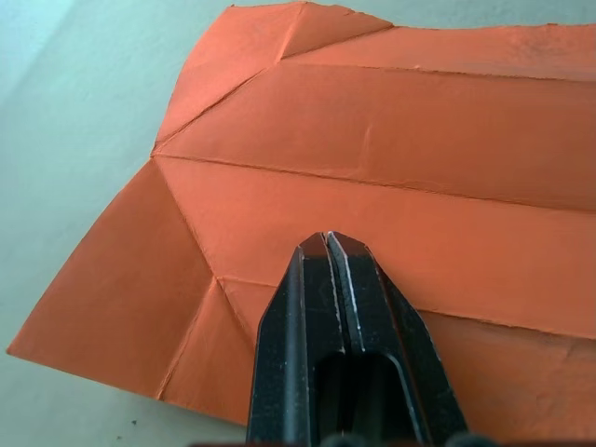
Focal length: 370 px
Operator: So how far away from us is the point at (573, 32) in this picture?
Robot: ~12.0 cm
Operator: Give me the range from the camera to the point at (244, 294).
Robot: ~9.8 cm
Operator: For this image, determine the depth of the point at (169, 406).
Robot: ~9.0 cm
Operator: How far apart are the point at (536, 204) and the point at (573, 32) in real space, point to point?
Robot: ~6.8 cm
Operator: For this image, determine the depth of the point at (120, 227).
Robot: ~10.6 cm
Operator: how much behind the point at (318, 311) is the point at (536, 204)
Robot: ~3.5 cm
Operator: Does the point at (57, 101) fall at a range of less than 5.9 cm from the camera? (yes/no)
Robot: No
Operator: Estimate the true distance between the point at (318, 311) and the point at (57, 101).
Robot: ~14.0 cm
